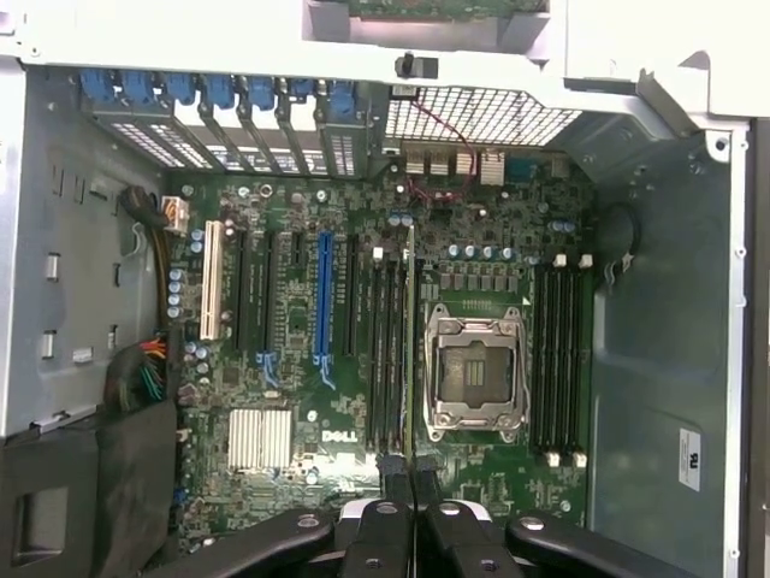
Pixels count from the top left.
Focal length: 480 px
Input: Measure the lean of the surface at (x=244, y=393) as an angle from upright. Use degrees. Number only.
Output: 89
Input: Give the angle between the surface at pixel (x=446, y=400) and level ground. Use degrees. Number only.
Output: 8
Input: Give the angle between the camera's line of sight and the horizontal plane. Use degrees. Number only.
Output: 86
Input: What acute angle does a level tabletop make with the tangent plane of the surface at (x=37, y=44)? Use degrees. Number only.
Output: 0
